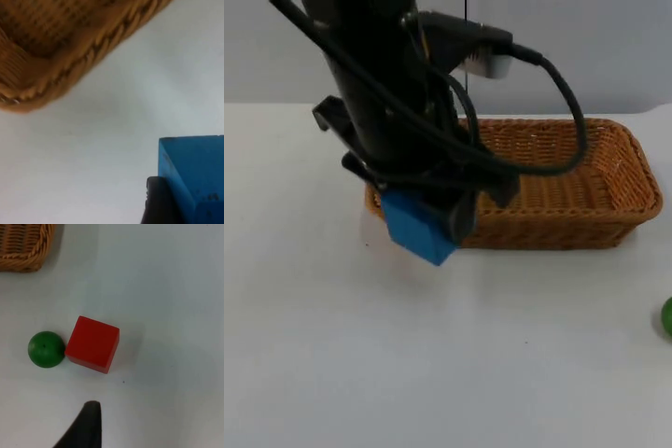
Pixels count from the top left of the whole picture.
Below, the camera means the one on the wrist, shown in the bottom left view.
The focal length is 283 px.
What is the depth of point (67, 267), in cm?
40.2
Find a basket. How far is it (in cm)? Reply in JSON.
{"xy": [7, 247], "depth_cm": 39.4}
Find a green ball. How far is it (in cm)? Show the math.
Position in the image: (46, 349)
Edge pixels: (46, 331), (46, 368)
Size in the image = 368 - 331 = 37 px
Physical size ≈ 4.4 cm
Distance = focal length * physical size / size in the image = 283 * 4.4 / 37 = 33.7 cm
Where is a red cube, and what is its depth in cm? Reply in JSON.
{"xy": [92, 343], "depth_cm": 32.0}
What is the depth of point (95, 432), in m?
0.092
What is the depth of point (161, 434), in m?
0.341
